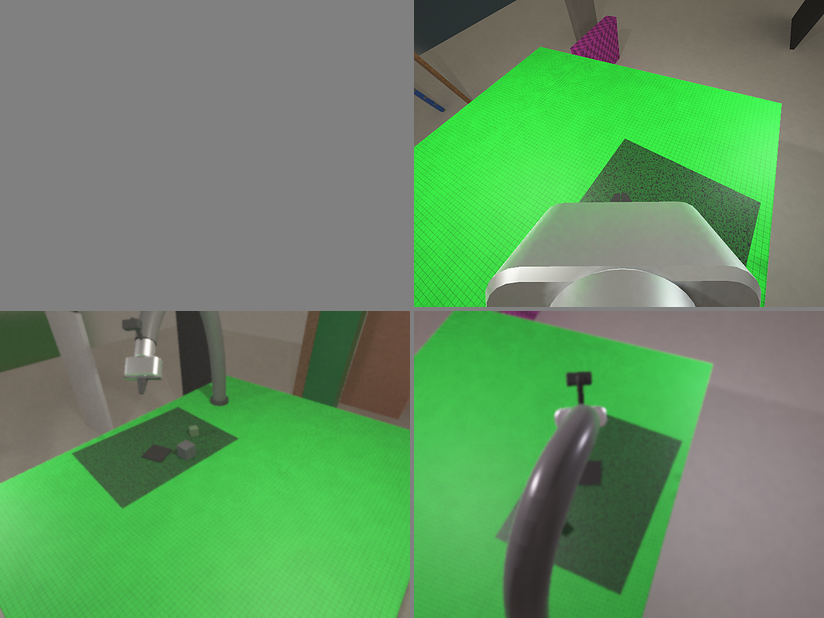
Which one is closer to the lens, the surface at (420, 215) or the surface at (817, 193), in this image? Tell me briefly. It looks like the surface at (420, 215) is nearer.
What is the distance between the surface at (639, 57) and the surface at (420, 215), measured point to point? Tell me briefly. I get 2425mm.
Work out how far the surface at (587, 140) is from the camera's viewpoint. Tell me briefly. 513mm or so.
I want to know how far the surface at (439, 148) is from the surface at (587, 140). Tell me briefly. Looks like 531mm.
From where this photo was taken, how far away is the surface at (479, 110)? Tell me briefly. Close to 628mm.
Looking at this photo, what's the depth of the surface at (639, 57)? Tell me briefly. I'd say 2159mm.
